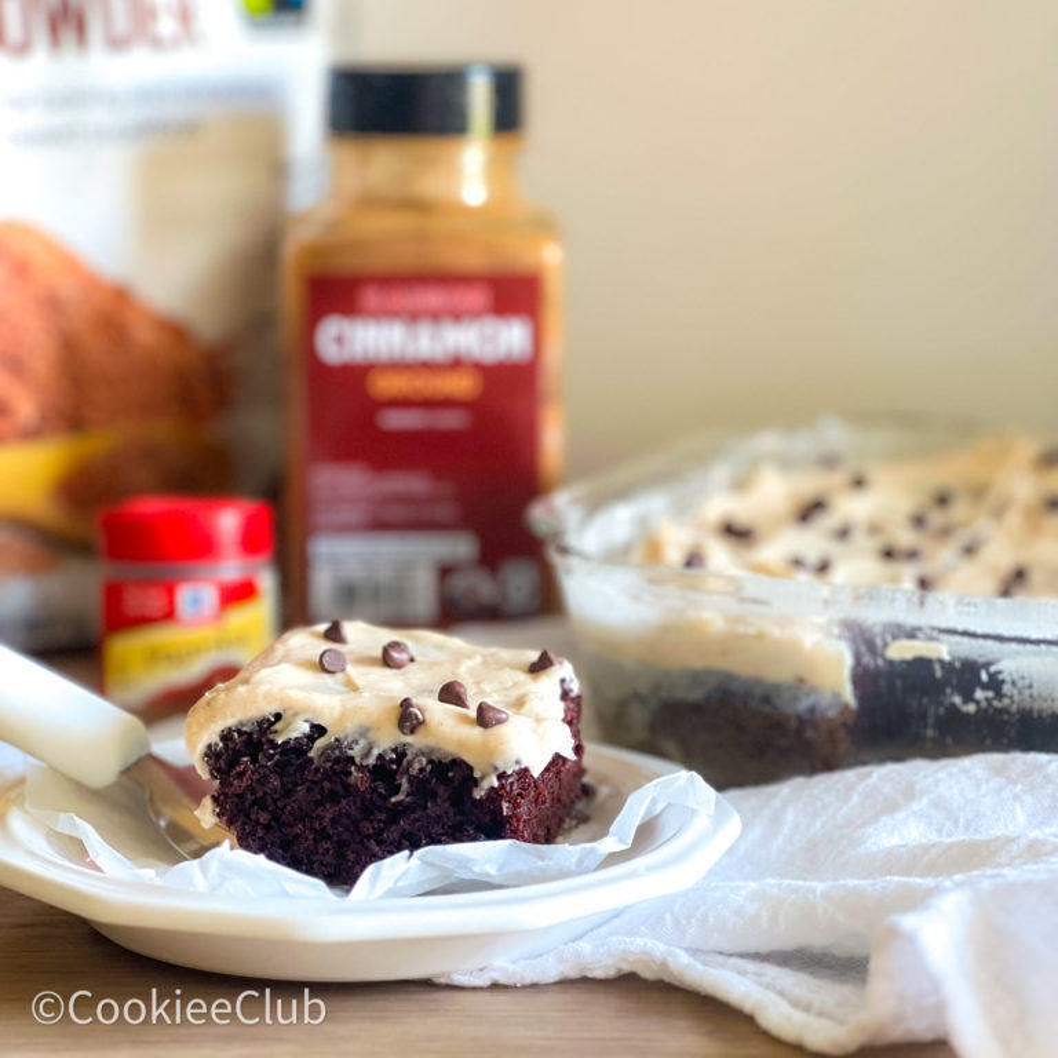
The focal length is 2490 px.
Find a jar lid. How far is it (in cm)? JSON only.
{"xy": [427, 99], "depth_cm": 64.4}
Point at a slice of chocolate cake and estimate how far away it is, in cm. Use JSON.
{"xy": [387, 745], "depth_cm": 48.2}
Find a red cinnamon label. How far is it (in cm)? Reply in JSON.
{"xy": [420, 447], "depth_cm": 67.2}
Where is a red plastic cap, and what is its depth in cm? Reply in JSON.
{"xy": [188, 529], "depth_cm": 61.5}
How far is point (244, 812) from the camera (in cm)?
49.2
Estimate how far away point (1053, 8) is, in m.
0.703
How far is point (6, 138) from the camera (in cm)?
66.9
